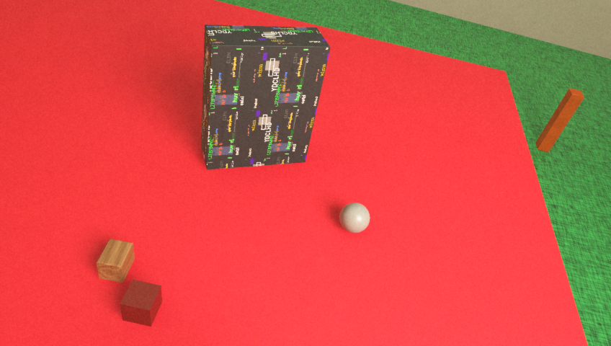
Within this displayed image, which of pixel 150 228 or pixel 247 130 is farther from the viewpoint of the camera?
pixel 247 130

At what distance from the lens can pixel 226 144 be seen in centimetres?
69.4

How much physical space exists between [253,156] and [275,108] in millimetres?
92

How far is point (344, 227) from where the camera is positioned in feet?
2.151

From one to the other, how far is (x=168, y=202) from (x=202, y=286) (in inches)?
5.80

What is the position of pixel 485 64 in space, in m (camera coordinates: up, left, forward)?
(0.723, -1.203, 3.128)

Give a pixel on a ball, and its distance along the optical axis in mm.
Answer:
(354, 218), 642 mm

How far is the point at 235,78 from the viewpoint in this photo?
623 millimetres

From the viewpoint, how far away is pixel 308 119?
0.709 m

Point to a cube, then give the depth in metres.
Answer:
[141,303], 0.498 metres

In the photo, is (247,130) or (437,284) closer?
(437,284)

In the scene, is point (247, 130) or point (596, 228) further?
point (596, 228)

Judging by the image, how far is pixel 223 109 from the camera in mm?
650

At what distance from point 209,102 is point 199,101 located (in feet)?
0.726

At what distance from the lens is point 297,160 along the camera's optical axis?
2.497ft

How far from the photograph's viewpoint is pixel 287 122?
70.1 centimetres

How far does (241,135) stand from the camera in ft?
2.269

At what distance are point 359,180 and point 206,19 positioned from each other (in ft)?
1.974

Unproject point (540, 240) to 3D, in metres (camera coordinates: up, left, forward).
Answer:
(-0.104, -0.362, 0.725)
